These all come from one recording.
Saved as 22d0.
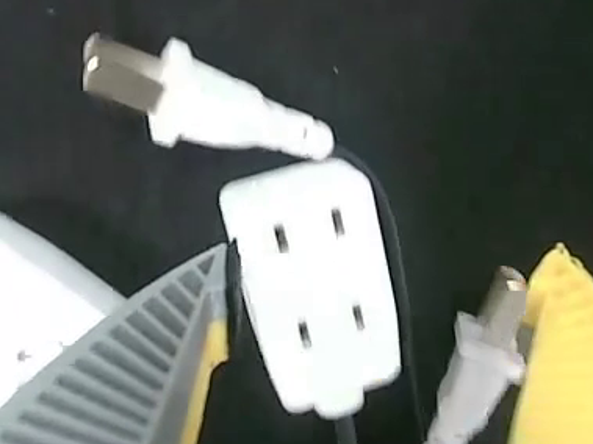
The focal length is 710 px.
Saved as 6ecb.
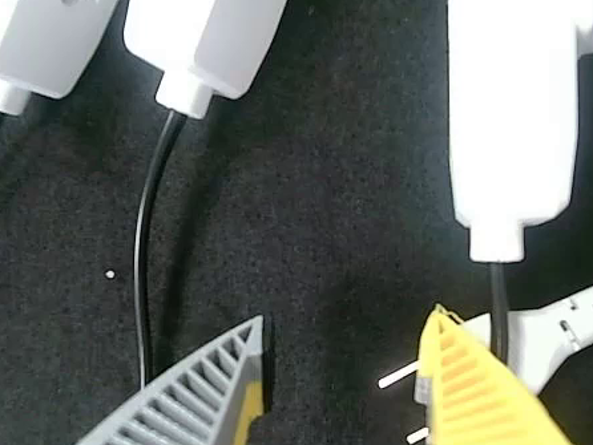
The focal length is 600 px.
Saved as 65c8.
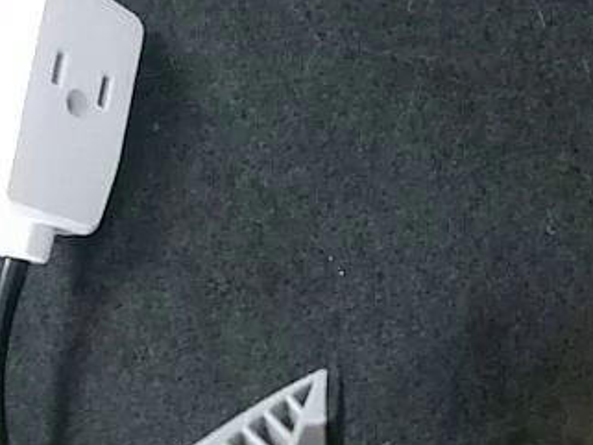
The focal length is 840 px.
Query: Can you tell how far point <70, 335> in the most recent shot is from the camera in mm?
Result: 181 mm
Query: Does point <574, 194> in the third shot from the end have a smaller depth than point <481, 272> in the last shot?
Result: no
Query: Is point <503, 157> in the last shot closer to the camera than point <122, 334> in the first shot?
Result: no
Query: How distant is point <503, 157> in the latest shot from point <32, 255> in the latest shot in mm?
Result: 93 mm
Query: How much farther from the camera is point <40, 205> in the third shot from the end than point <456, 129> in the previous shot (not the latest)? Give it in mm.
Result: 36 mm
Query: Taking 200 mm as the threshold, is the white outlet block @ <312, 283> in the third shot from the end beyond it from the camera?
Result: no
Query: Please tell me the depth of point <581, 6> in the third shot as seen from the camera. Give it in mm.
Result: 155 mm
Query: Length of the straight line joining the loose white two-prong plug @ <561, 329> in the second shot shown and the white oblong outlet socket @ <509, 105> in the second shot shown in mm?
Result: 46 mm
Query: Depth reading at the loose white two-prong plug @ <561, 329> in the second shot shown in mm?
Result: 118 mm
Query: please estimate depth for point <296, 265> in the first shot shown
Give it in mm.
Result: 150 mm
